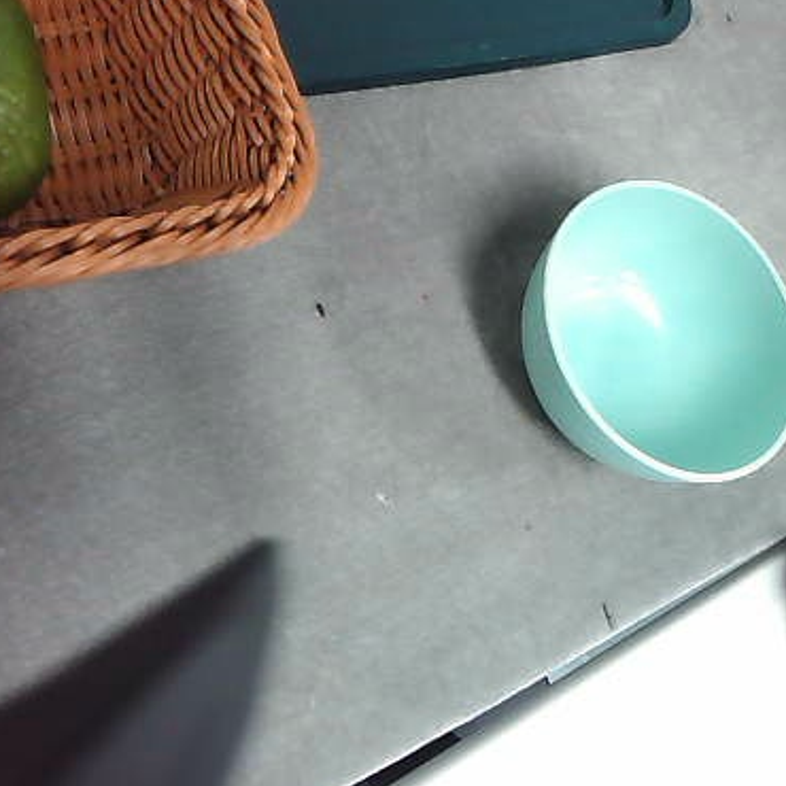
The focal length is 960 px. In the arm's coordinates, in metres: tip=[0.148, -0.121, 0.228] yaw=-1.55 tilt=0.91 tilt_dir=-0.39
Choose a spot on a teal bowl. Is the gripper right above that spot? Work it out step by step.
Teal bowl: at (670, 332)
Going straight down, the gripper lands at: (220, 699)
Error right in the picture ≈ 0.169 m
Error up in the picture ≈ 0.155 m
Picture right, in the arm's axes = (cos(yaw), sin(yaw)) = (cos(-1.55), sin(-1.55)) = (0.021, -1.000)
Picture up, in the arm's axes = (-sin(yaw), cos(yaw)) = (1.000, 0.021)
Move = error right * picture right + error up * picture up = 0.169 * (0.021, -1.000) + 0.155 * (1.000, 0.021) = (0.159, -0.166) m
Goal = tip + move = (0.148, -0.121) + (0.159, -0.166) = (0.307, -0.287) m
Length of the move = sqrt(0.159^2 + (-0.166)^2) = 0.230 m
Lined up (within 0.02 m)? 0.230 >= 0.02, so no
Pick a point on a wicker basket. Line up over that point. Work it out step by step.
Wicker basket: at (156, 73)
Going straight down, the gripper lands at: (220, 699)
Error right in the picture ≈ -0.053 m
Error up in the picture ≈ 0.194 m
Picture right, in the arm's axes = (cos(yaw), sin(yaw)) = (cos(-1.55), sin(-1.55)) = (0.021, -1.000)
Picture up, in the arm's axes = (-sin(yaw), cos(yaw)) = (1.000, 0.021)
Move = error right * picture right + error up * picture up = -0.053 * (0.021, -1.000) + 0.194 * (1.000, 0.021) = (0.193, 0.057) m
Goal = tip + move = (0.148, -0.121) + (0.193, 0.057) = (0.341, -0.064) m
Length of the move = sqrt(0.193^2 + 0.057^2) = 0.201 m
Lined up before the move (within 0.02 m)? 0.201 >= 0.02, so no
